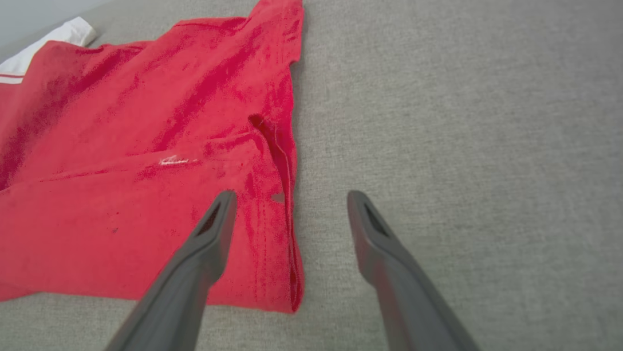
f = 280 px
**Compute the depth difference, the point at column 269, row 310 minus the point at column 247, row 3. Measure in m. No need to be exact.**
-0.12 metres.

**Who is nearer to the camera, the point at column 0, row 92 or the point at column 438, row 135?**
The point at column 438, row 135.

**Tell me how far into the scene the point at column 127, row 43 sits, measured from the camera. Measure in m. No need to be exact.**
0.28 metres.

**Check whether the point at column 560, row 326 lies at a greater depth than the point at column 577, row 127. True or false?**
False.

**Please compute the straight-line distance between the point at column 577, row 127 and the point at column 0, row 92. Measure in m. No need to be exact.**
0.49 metres.

